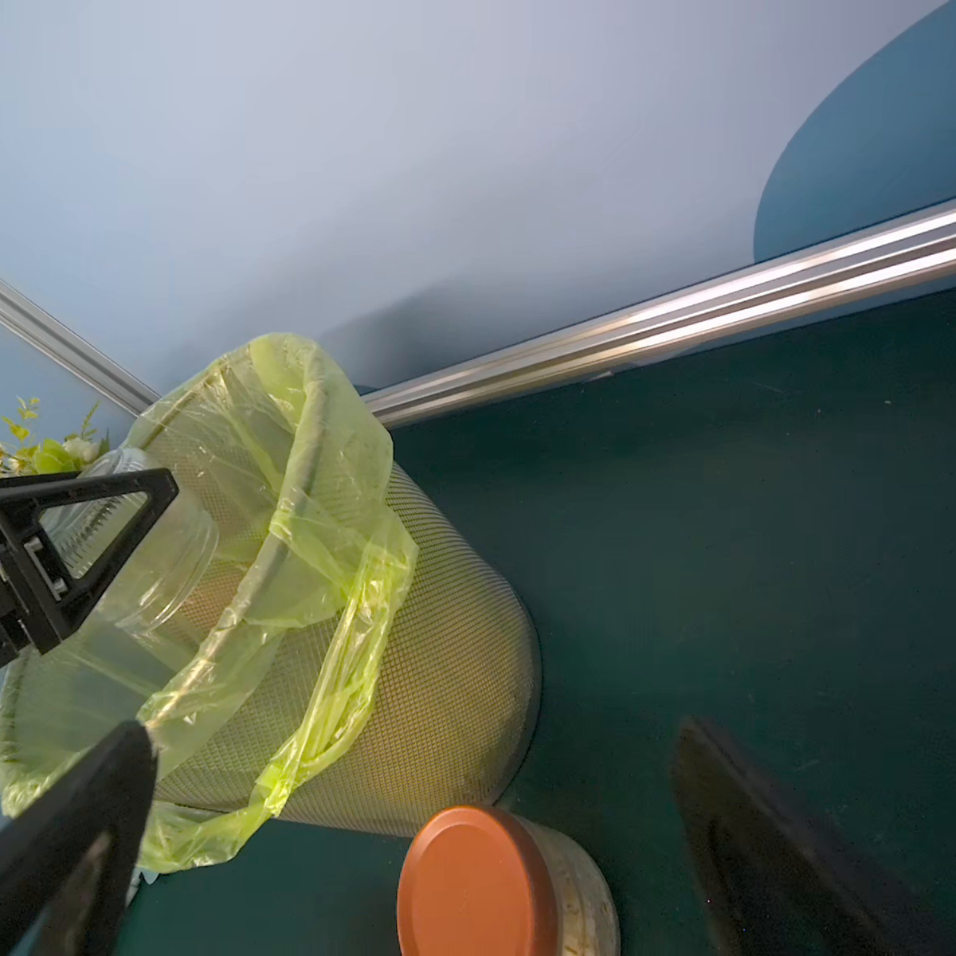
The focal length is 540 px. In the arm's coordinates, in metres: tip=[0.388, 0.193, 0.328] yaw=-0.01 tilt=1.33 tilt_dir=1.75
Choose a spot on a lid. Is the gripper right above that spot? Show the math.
Lid: pixel (475, 884)
Going straight down, the gripper lands at: (778, 946)
Error right in the picture ≈ -0.108 m
Error up in the picture ≈ 0.018 m
Picture right, in the arm's axes = (cos(yaw), sin(yaw)) = (cos(-0.01), sin(-0.01)) = (1.000, -0.010)
Picture up, in the arm's axes = (-sin(yaw), cos(yaw)) = (0.010, 1.000)
Move = error right × picture right + error up × picture up = -0.108 × (1.000, -0.010) + 0.018 × (0.010, 1.000) = (-0.108, 0.019) m
Goal = tip + move = (0.388, 0.193) + (-0.108, 0.019) = (0.280, 0.212) m
Length of the move = √((-0.108)² + 0.019²) = 0.110 m
Lined up (within 0.02 m)? 0.110 ≥ 0.02, so no
